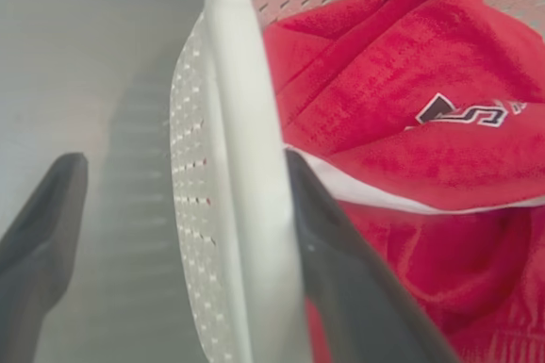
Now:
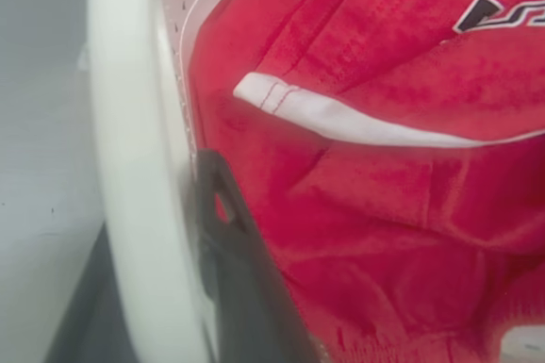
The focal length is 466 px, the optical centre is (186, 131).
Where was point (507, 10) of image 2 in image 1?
[462, 110]
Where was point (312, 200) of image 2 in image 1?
hidden
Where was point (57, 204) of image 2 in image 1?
hidden
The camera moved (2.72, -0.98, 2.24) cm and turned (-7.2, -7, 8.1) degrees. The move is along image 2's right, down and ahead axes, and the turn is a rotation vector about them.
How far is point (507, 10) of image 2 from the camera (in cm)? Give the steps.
Same point in image 1: (462, 110)
Lens distortion: too large to triangulate
Depth ≈ 14.9 cm
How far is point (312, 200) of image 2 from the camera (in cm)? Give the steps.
Same point in image 1: hidden, so can't triangulate
Depth ≈ 17.5 cm
